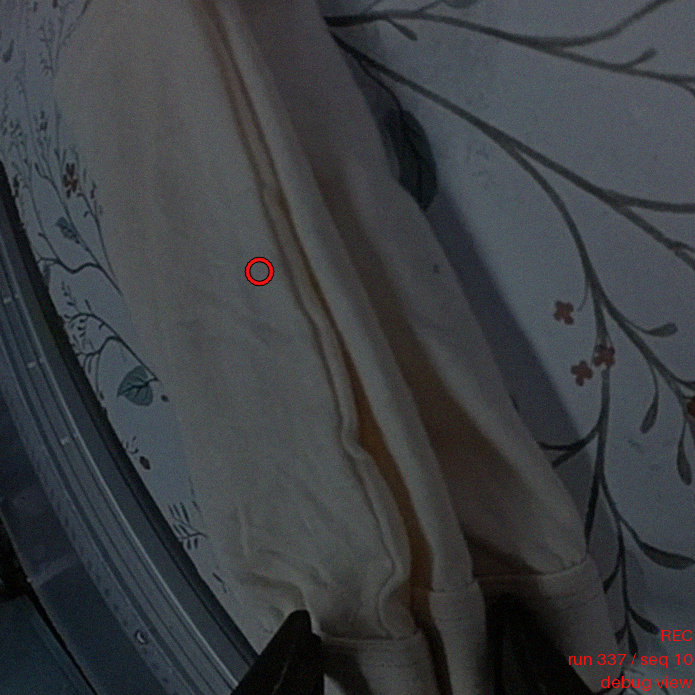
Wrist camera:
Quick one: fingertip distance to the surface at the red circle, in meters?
0.073

